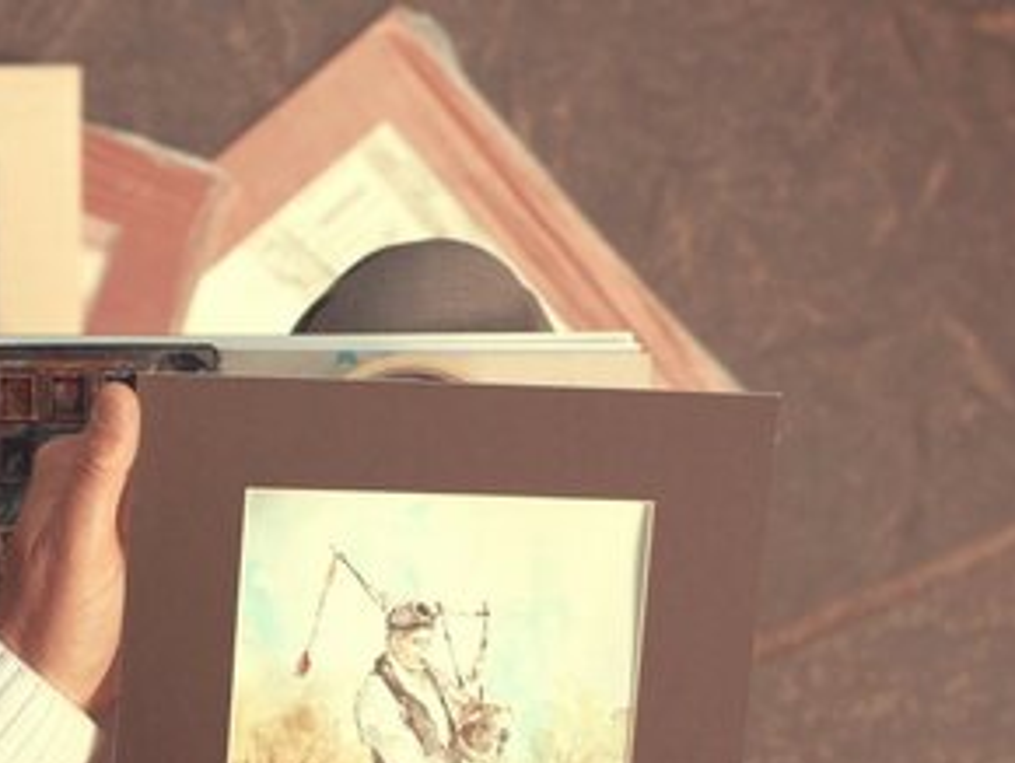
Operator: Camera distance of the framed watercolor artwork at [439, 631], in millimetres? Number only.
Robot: 1151
